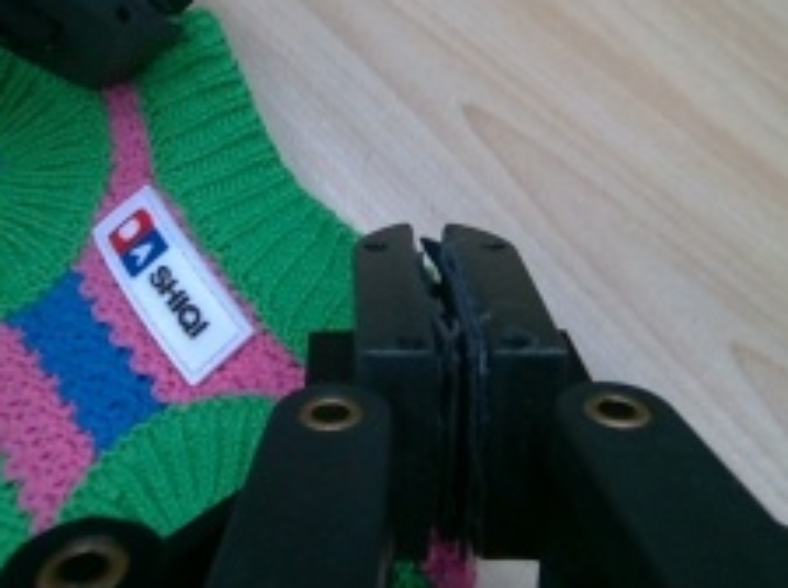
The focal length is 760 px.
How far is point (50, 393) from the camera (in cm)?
11.8
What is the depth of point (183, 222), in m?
0.13
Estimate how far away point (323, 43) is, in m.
0.19
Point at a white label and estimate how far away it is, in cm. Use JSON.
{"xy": [180, 295], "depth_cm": 12.3}
